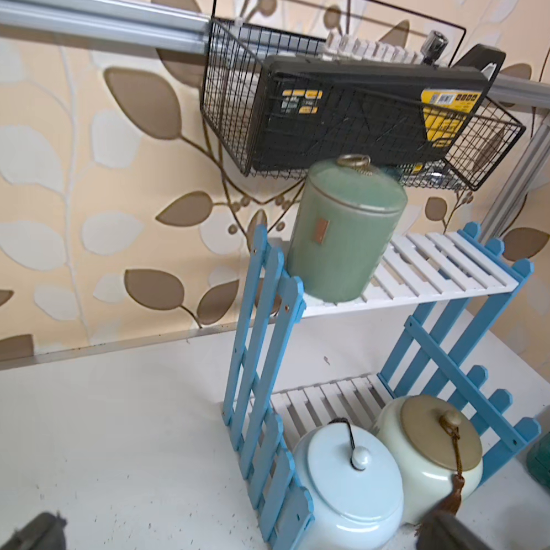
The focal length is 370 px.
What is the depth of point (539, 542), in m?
0.496
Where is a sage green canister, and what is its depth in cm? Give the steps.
Pixel: (352, 205)
Endpoints: (299, 208), (385, 247)
Span in pixels = sqrt((385 - 299)^2 + (247 - 208)^2) = 94 px
Actual span ≈ 7.3 cm
Distance from the camera = focal length * actual span / span in pixels = 370 * 7.3 / 94 = 28.7 cm
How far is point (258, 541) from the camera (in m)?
0.432
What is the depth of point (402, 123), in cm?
37.7
